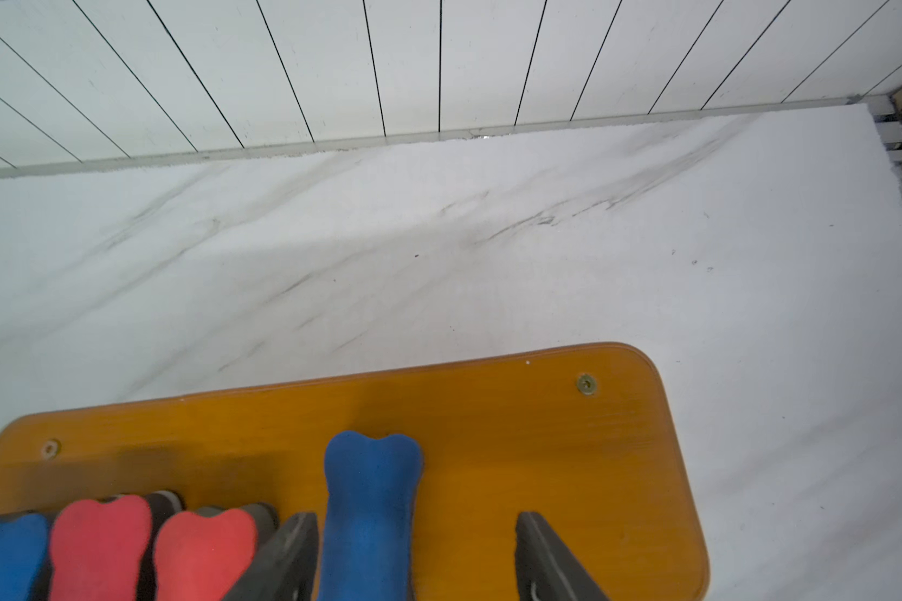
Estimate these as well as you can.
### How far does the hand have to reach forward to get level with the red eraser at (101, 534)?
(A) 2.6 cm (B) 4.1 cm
(A)

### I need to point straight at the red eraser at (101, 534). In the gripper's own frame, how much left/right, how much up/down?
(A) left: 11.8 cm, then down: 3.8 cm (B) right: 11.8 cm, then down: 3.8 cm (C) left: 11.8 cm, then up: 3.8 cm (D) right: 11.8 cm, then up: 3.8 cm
(A)

